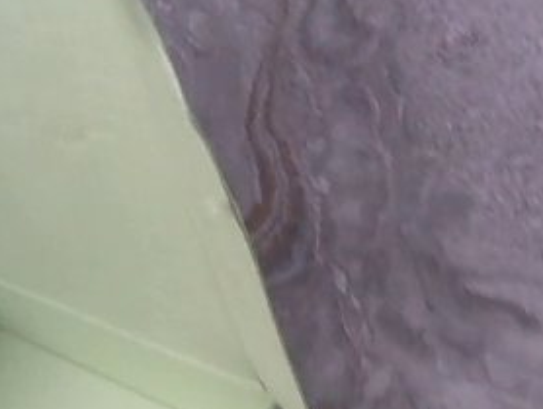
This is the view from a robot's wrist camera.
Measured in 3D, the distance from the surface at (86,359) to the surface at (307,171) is 0.08 m.
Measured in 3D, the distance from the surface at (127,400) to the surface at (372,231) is 0.08 m.
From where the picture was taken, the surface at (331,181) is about 0.22 m away.
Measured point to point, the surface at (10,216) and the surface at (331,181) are 0.09 m apart.
